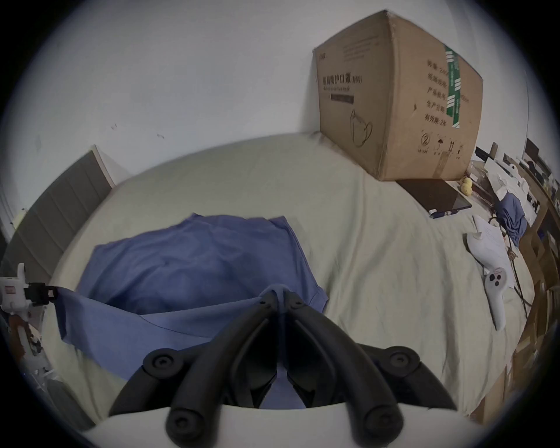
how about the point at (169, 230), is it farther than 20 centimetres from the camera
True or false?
True
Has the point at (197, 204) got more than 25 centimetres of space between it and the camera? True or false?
True
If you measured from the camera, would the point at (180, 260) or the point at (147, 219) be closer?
The point at (180, 260)
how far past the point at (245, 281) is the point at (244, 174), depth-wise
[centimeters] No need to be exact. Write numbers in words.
Twenty-seven centimetres
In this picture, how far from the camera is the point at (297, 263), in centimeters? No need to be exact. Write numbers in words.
Twenty-five centimetres
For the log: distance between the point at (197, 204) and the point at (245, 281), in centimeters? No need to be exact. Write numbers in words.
Twenty-eight centimetres
